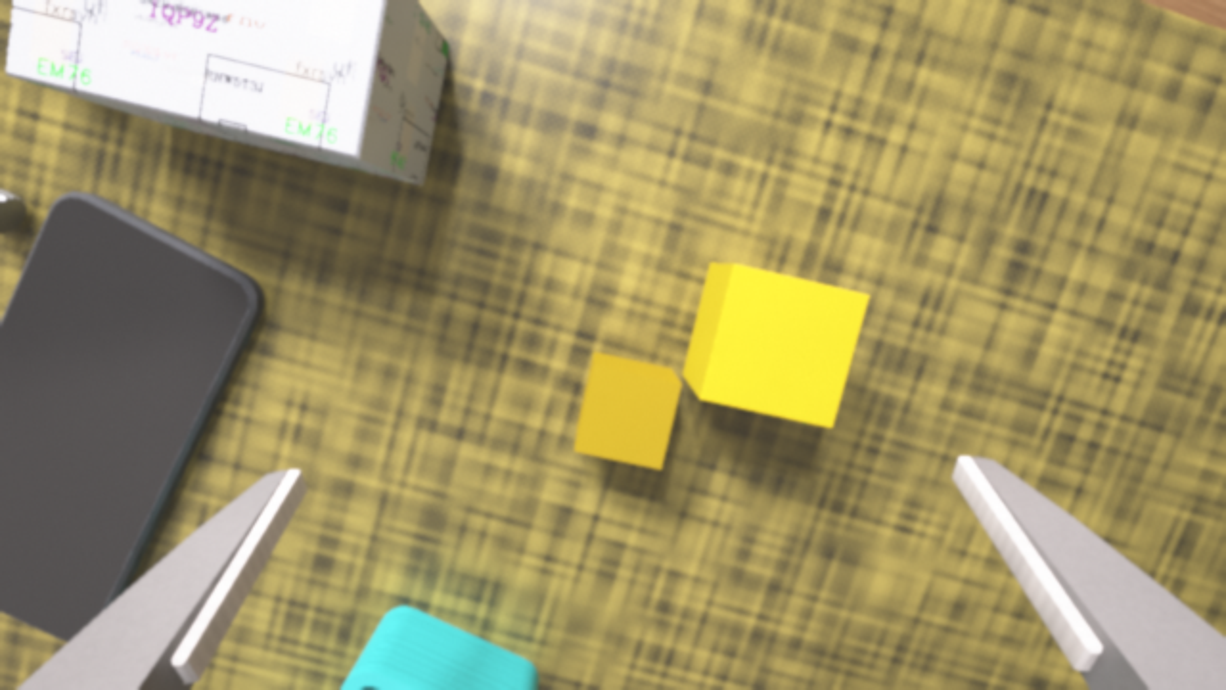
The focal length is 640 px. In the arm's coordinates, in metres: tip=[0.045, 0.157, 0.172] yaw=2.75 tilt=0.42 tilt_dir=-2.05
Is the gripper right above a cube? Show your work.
Cube: pixel (772, 344)
Where the gripper would land: (610, 352)
Gap right in the image ≈ 0.047 m
Gap up in the image ≈ 0.007 m
Image right, in the arm's axes = (cos(yaw), sin(yaw)) = (cos(2.75), sin(2.75)) = (-0.924, 0.382)
Image up, in the arm's axes = (-sin(yaw), cos(yaw)) = (-0.382, -0.924)
Move = gap right · image right + gap up · image up = 0.047 · (-0.924, 0.382) + 0.007 · (-0.382, -0.924) = (-0.046, 0.011) m
New position = tip + move = (0.045, 0.157) + (-0.046, 0.011) = (-0.001, 0.168) m
Length of the move = √((-0.046)² + 0.011²) = 0.047 m
Lined up (within 0.02 m)? 0.047 ≥ 0.02, so no
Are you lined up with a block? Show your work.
Block: pixel (627, 411)
Where the gripper would land: (610, 352)
Gap right in the image ≈ 0.004 m
Gap up in the image ≈ -0.015 m
Image right, in the arm's axes = (cos(yaw), sin(yaw)) = (cos(2.75), sin(2.75)) = (-0.924, 0.382)
Image up, in the arm's axes = (-sin(yaw), cos(yaw)) = (-0.382, -0.924)
Move = gap right · image right + gap up · image up = 0.004 · (-0.924, 0.382) + (-0.015) · (-0.382, -0.924) = (0.002, 0.015) m
New position = tip + move = (0.045, 0.157) + (0.002, 0.015) = (0.047, 0.172) m
Length of the move = √(0.002² + 0.015²) = 0.015 m
Lined up (within 0.02 m)? 0.015 < 0.02, so yes
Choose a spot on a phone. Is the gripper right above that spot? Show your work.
Phone: pixel (104, 401)
Where the gripper would land: (610, 352)
Gap right in the image ≈ -0.172 m
Gap up in the image ≈ -0.010 m
Image right, in the arm's axes = (cos(yaw), sin(yaw)) = (cos(2.75), sin(2.75)) = (-0.924, 0.382)
Image up, in the arm's axes = (-sin(yaw), cos(yaw)) = (-0.382, -0.924)
Move = gap right · image right + gap up · image up = -0.172 · (-0.924, 0.382) + (-0.010) · (-0.382, -0.924) = (0.163, -0.056) m
New position = tip + move = (0.045, 0.157) + (0.163, -0.056) = (0.208, 0.101) m
Length of the move = √(0.163² + (-0.056)²) = 0.172 m
Lined up (within 0.02 m)? 0.172 ≥ 0.02, so no
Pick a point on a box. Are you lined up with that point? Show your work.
Box: pixel (251, 71)
Where the gripper would land: (610, 352)
Gap right in the image ≈ -0.086 m
Gap up in the image ≈ 0.080 m
Image right, in the arm's axes = (cos(yaw), sin(yaw)) = (cos(2.75), sin(2.75)) = (-0.924, 0.382)
Image up, in the arm's axes = (-sin(yaw), cos(yaw)) = (-0.382, -0.924)
Move = gap right · image right + gap up · image up = -0.086 · (-0.924, 0.382) + 0.080 · (-0.382, -0.924) = (0.049, -0.107) m
New position = tip + move = (0.045, 0.157) + (0.049, -0.107) = (0.094, 0.050) m
Length of the move = √(0.049² + (-0.107)²) = 0.118 m
Lined up (within 0.02 m)? 0.118 ≥ 0.02, so no
